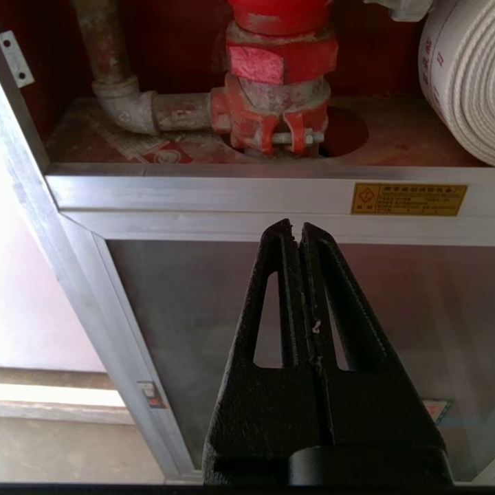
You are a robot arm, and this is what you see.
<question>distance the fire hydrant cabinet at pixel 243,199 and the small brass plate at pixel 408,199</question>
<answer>About 5.4in</answer>
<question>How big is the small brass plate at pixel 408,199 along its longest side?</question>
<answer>About 3.5in</answer>
